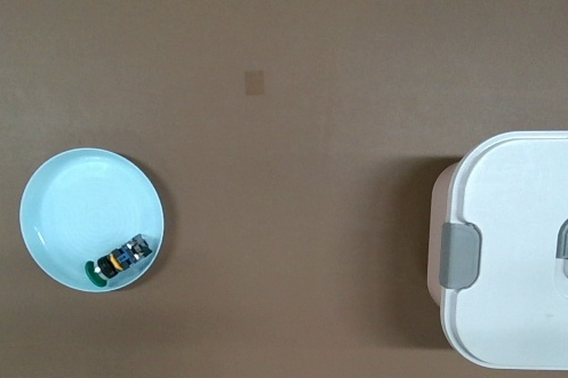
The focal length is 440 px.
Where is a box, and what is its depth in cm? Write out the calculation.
Location: (546, 227)
Edges: (533, 131), (533, 369)
Apparent size = 369 - 131 = 238 px
True size ~ 23.7 cm
Distance = focal length * true size / apparent size = 440 * 23.7 / 238 = 43.8 cm
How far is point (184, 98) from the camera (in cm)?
55.9
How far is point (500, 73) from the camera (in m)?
0.550
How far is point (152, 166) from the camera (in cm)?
57.2
